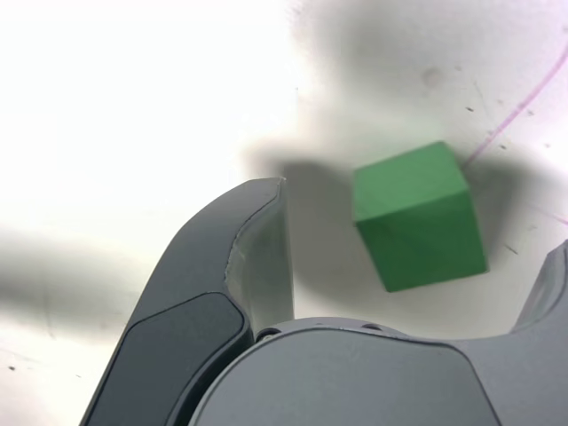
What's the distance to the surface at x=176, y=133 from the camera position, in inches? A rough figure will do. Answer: 6 inches
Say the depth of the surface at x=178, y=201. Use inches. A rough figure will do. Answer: 7 inches
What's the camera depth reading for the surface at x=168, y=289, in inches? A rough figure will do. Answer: 3 inches
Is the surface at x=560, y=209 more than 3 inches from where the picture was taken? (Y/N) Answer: Y
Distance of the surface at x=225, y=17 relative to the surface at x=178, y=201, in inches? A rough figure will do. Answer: 4 inches
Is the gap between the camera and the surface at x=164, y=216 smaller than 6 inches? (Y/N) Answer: N
